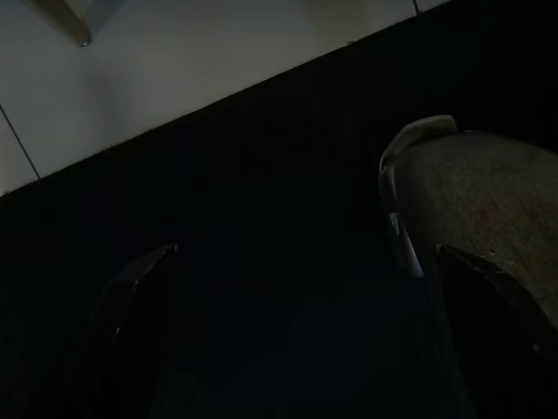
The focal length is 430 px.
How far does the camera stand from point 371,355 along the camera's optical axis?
0.464 meters

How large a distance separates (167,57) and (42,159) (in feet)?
0.492

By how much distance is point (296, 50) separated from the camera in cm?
38.6

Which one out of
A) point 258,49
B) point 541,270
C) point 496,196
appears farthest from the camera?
point 258,49

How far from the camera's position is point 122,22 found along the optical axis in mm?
375

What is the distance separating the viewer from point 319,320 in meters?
0.450

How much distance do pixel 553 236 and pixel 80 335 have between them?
0.127 m

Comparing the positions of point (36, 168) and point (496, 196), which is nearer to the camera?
point (496, 196)

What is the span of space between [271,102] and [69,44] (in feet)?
0.606

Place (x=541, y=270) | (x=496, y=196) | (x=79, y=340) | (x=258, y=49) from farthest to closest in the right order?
(x=258, y=49)
(x=496, y=196)
(x=541, y=270)
(x=79, y=340)

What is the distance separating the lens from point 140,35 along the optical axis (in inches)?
14.86

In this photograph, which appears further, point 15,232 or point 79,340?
point 15,232

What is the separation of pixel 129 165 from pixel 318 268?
8.31 inches

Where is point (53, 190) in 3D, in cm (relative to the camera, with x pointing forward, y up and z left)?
(40.0, 1.8, 21.3)

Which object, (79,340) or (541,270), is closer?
(79,340)

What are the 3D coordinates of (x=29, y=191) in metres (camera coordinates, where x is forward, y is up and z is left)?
(0.397, 0.017, 0.235)

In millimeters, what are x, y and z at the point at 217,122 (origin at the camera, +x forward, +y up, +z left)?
(398, 81, 57)

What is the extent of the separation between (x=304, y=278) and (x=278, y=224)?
6.4 cm

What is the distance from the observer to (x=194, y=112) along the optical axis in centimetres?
39.4

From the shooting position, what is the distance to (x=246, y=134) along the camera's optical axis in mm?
403

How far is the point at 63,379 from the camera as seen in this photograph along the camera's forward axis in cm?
6.4

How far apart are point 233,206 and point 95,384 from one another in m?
0.355

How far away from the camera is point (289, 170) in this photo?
1.355 ft
